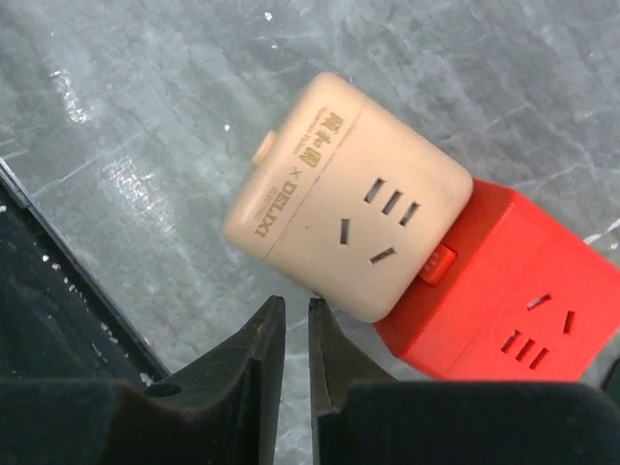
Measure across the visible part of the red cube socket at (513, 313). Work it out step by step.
Physical size ≈ 6.1 cm
Endpoints: (431, 257), (587, 365)
Size in the image = √((587 - 431)² + (365 - 257)²) = 190 px
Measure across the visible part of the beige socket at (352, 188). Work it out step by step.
Physical size ≈ 5.4 cm
Endpoints: (291, 278), (399, 121)
Size in the image = √((399 - 291)² + (278 - 121)²) = 191 px
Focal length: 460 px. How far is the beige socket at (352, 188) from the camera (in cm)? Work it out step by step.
Distance = focal length × physical size / size in the image = 460 × 5.4 / 191 = 13.0 cm
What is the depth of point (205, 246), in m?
0.189
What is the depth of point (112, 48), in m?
0.172
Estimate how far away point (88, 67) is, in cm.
17.2
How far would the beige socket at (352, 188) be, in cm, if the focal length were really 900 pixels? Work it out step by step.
Distance = focal length × physical size / size in the image = 900 × 5.4 / 191 = 25.4 cm
